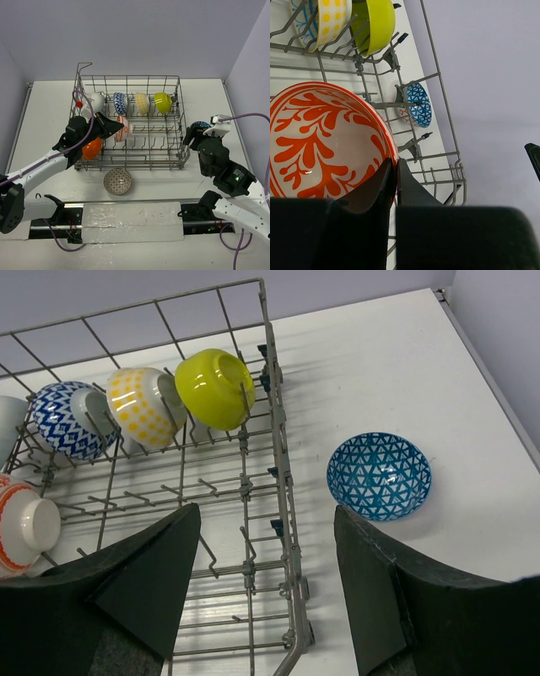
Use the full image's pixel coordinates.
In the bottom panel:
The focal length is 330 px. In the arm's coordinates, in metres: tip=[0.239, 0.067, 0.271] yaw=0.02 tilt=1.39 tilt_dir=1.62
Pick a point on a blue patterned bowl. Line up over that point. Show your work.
Blue patterned bowl: pixel (379, 476)
Where the gripper would land: (313, 600)
Error right in the image ≈ 0.092 m
Error up in the image ≈ 0.146 m
Image right, in the arm's axes = (cos(yaw), sin(yaw)) = (cos(0.02), sin(0.02)) = (1.000, 0.020)
Image up, in the arm's axes = (-sin(yaw), cos(yaw)) = (-0.020, 1.000)
Move = error right × image right + error up × image up = 0.092 × (1.000, 0.020) + 0.146 × (-0.020, 1.000) = (0.089, 0.148) m
Target = tip + move = (0.239, 0.067) + (0.089, 0.148) = (0.328, 0.215) m
Length of the move = √(0.089² + 0.148²) = 0.173 m
Lined up before moving (within 0.02 m)? 0.173 ≥ 0.02, so no
